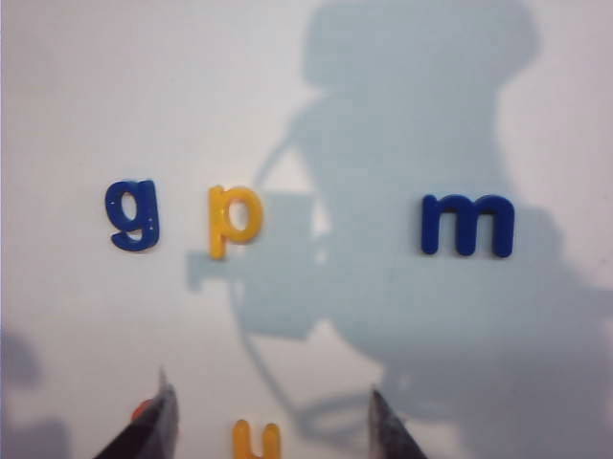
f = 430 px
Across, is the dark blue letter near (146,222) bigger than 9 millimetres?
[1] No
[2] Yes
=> 2
